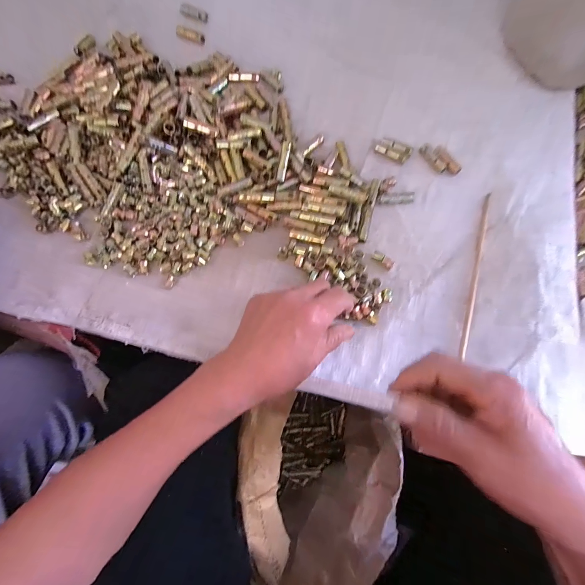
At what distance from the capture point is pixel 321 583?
370 millimetres

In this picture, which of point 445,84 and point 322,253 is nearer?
point 322,253

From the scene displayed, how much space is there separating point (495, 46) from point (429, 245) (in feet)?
1.015

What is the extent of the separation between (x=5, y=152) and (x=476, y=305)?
56.5 cm

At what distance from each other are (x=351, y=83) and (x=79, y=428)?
54.7cm

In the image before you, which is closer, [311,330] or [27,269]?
[311,330]

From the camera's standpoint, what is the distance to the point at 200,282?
32.6 cm

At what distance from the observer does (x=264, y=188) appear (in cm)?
35.2

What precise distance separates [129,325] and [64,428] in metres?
0.152

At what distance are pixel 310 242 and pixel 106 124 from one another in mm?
278

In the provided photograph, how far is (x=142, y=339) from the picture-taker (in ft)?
0.981

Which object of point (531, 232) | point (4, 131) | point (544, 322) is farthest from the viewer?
point (4, 131)

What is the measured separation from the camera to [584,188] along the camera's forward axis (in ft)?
1.200

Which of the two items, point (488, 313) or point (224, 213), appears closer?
point (488, 313)

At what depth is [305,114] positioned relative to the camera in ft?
1.281

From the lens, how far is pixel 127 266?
32.3cm

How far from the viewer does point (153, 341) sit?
0.299 meters

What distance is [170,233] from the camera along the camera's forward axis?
33.3 cm

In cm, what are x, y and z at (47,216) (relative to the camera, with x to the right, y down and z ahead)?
(-27.4, -8.5, 33.3)

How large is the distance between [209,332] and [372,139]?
1.005 feet

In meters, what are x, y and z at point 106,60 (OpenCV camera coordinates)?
(-0.245, -0.306, 0.392)

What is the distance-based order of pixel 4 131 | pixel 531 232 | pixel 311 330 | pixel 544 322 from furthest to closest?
pixel 4 131
pixel 531 232
pixel 544 322
pixel 311 330

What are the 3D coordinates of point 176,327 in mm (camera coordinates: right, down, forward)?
(-120, 36, 306)
